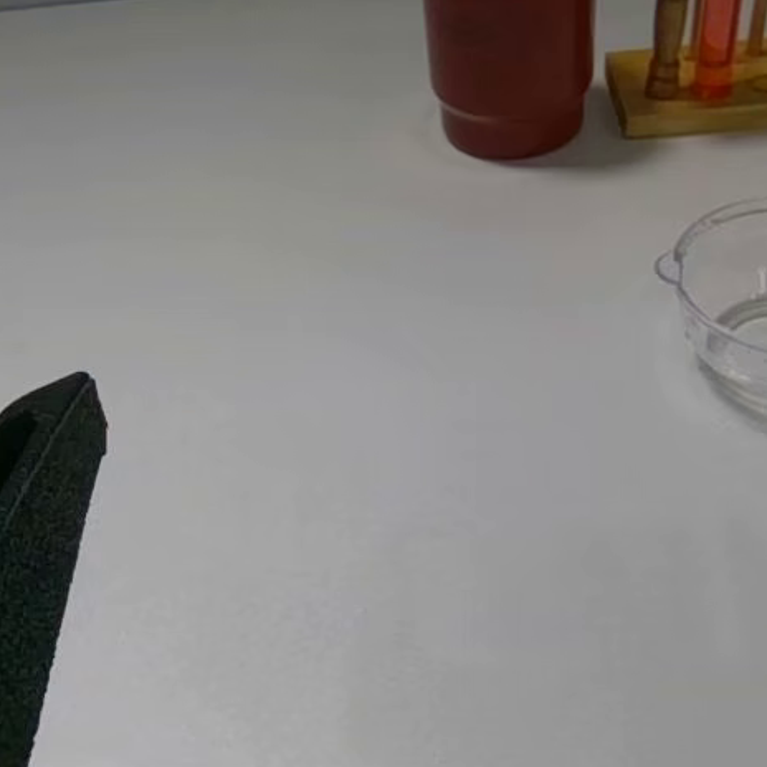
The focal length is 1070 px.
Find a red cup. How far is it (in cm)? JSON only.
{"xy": [508, 88], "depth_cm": 48.2}
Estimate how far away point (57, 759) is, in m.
0.311
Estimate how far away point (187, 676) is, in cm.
32.6
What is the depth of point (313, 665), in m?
0.325
